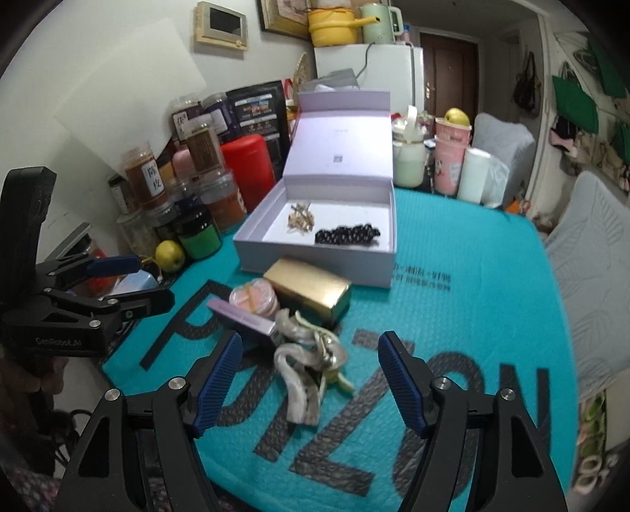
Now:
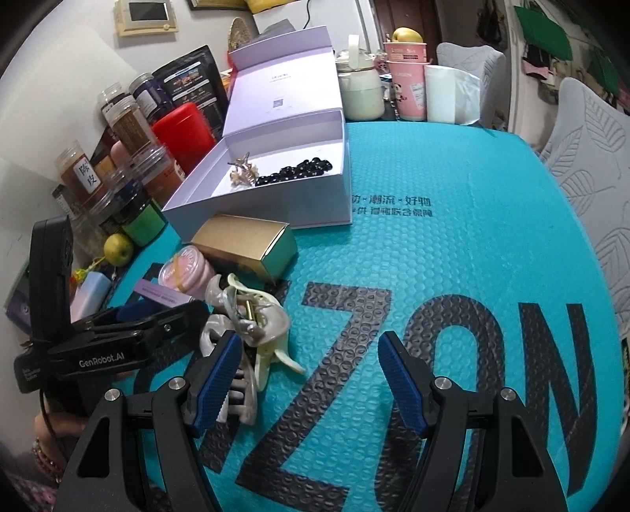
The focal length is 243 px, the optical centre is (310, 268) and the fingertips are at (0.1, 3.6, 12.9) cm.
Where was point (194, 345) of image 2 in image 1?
[261, 362]
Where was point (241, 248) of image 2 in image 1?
[312, 294]
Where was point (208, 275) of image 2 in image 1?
[276, 307]
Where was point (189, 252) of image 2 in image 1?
[262, 285]
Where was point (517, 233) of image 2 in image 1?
[509, 311]
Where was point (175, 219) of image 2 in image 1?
[243, 249]
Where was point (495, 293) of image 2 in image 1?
[484, 353]
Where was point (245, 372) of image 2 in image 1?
[309, 388]
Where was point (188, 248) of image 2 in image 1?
[260, 281]
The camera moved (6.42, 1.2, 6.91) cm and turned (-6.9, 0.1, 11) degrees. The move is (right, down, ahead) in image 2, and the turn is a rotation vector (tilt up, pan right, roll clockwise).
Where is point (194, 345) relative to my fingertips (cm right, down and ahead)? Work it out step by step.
Same point in image 1: (261, 362)
Lens distortion: too large to triangulate
Estimated depth ≈ 19.4 cm
Right of the camera ≈ -10.4 cm
Down from the camera ≈ 6.9 cm
Offset = (right, down, depth) - fingertips = (-10.4, 6.9, 19.4) - (0.1, 3.6, 12.9) = (-10.5, 3.3, 6.5) cm
Would closing now pinch that exact spot? no
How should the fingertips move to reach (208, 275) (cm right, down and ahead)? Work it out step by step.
Same point in image 1: (276, 307)
Lens distortion: too large to triangulate
Estimated depth ≈ 22.0 cm
Right of the camera ≈ -9.9 cm
Down from the camera ≈ 0.6 cm
Offset = (right, down, depth) - fingertips = (-9.9, 0.6, 22.0) - (0.1, 3.6, 12.9) = (-10.0, -3.0, 9.1) cm
Would closing now pinch that exact spot? no
